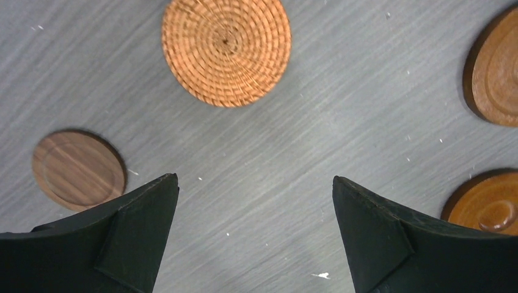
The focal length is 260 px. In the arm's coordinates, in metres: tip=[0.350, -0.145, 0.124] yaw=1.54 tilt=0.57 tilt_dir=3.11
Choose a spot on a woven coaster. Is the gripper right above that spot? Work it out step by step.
Woven coaster: at (227, 36)
Where the gripper would land: (255, 133)
Error right in the image ~ -0.024 m
Error up in the image ~ 0.085 m
Image right, in the arm's axes = (cos(yaw), sin(yaw)) = (cos(1.54), sin(1.54)) = (0.031, 1.000)
Image up, in the arm's axes = (-sin(yaw), cos(yaw)) = (-1.000, 0.031)
Move = error right * image right + error up * image up = -0.024 * (0.031, 1.000) + 0.085 * (-1.000, 0.031) = (-0.086, -0.021) m
Target = tip + move = (0.350, -0.145) + (-0.086, -0.021) = (0.264, -0.166) m
Length of the move = sqrt((-0.086)**2 + (-0.021)**2) = 0.089 m
Lined up (within 0.02 m)? 0.089 >= 0.02, so no
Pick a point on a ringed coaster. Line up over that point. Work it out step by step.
Ringed coaster: at (80, 174)
Where the gripper would land: (255, 133)
Error right in the image ~ -0.176 m
Error up in the image ~ -0.041 m
Image right, in the arm's axes = (cos(yaw), sin(yaw)) = (cos(1.54), sin(1.54)) = (0.031, 1.000)
Image up, in the arm's axes = (-sin(yaw), cos(yaw)) = (-1.000, 0.031)
Move = error right * image right + error up * image up = -0.176 * (0.031, 1.000) + (-0.041) * (-1.000, 0.031) = (0.036, -0.177) m
Target = tip + move = (0.350, -0.145) + (0.036, -0.177) = (0.386, -0.322) m
Length of the move = sqrt(0.036**2 + (-0.177)**2) = 0.181 m
Lined up before moving (within 0.02 m)? 0.181 >= 0.02, so no
